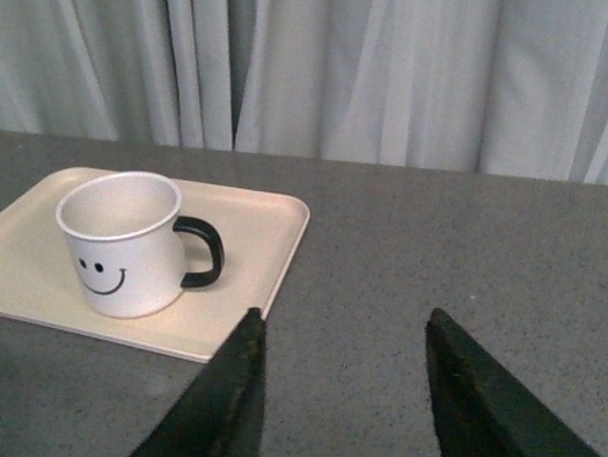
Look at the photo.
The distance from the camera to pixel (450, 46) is 572 millimetres.
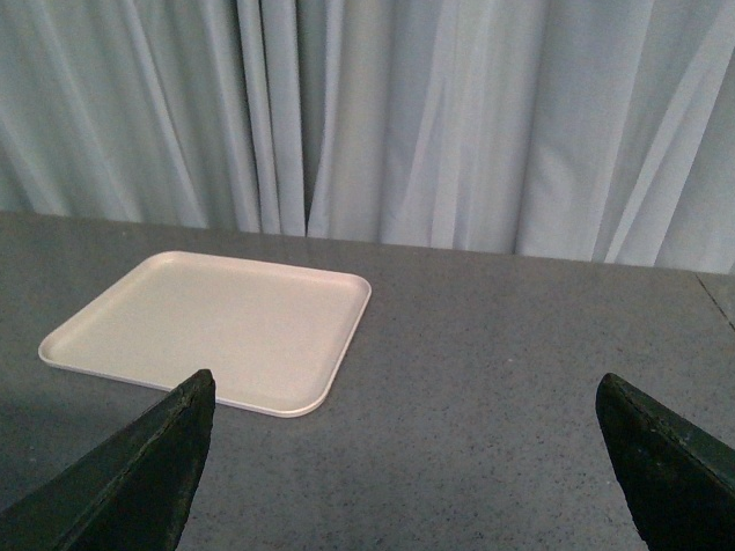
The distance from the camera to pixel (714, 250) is 568 millimetres.
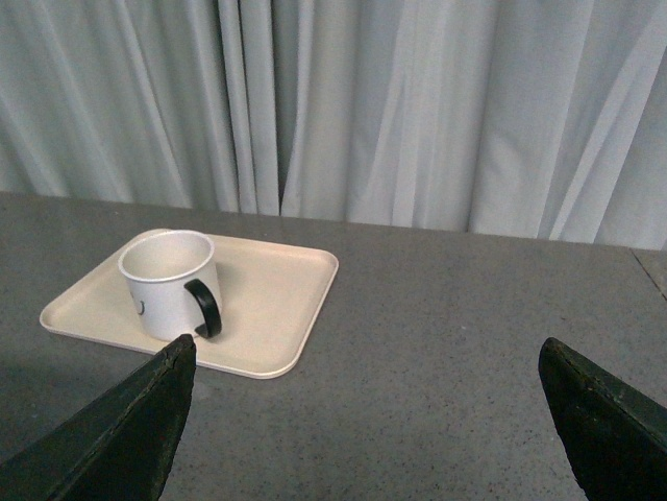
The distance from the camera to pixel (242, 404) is 374 millimetres.
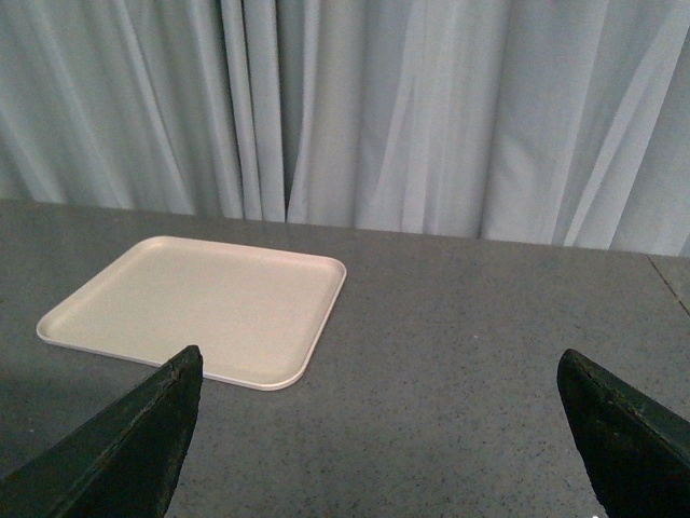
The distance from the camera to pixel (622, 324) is 479 millimetres.
